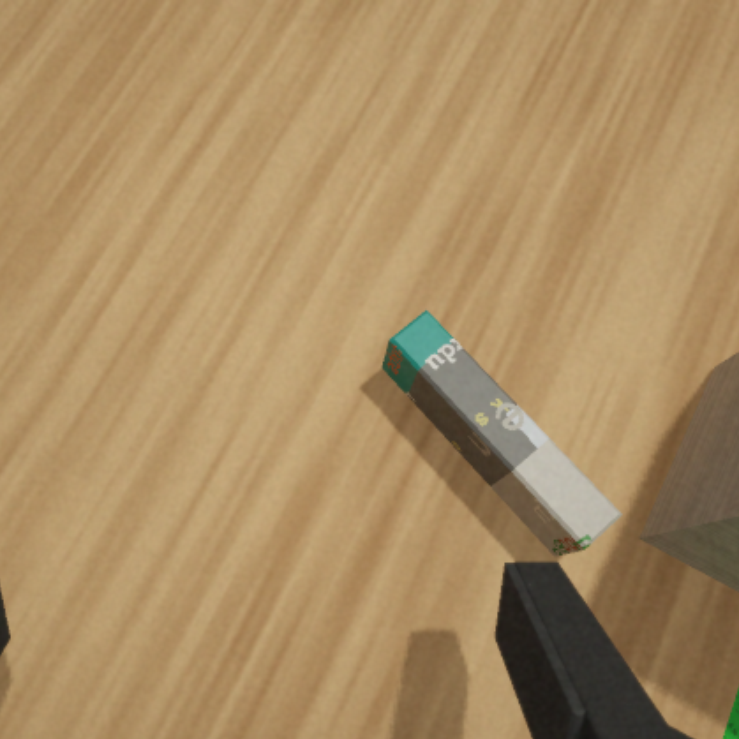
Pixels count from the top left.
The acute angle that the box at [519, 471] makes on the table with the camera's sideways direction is 49°.
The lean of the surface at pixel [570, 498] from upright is 90°.
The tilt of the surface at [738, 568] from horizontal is 90°.
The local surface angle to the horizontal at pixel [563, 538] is 89°.
